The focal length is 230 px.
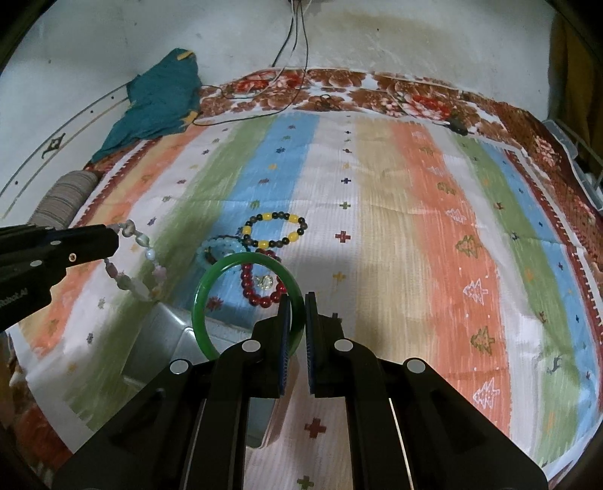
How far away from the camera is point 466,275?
0.25 m

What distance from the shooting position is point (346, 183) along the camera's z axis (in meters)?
0.37

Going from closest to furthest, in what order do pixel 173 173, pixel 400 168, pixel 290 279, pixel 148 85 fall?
pixel 290 279
pixel 400 168
pixel 173 173
pixel 148 85

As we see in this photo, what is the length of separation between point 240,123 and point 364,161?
39.3cm

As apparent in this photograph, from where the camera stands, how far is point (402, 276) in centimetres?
25.8

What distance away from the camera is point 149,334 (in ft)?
0.58

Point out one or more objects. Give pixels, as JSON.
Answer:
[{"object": "strand", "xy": [132, 282]}, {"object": "bangle", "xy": [211, 278]}]

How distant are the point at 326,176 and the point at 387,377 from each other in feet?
1.19

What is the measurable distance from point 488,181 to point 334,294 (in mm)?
445

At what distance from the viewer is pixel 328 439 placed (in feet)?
0.50

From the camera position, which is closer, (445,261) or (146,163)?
(445,261)

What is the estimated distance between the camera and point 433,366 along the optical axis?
7.40 inches

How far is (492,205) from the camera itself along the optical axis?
0.33 m

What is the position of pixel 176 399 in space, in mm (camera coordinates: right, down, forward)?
(-36, 44, 49)

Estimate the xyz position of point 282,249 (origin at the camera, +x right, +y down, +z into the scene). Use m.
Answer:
(-0.024, 0.004, 0.299)

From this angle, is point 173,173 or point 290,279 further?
point 173,173

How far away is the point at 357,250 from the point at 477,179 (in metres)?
0.36

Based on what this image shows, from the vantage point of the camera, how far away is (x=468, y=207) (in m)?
0.32
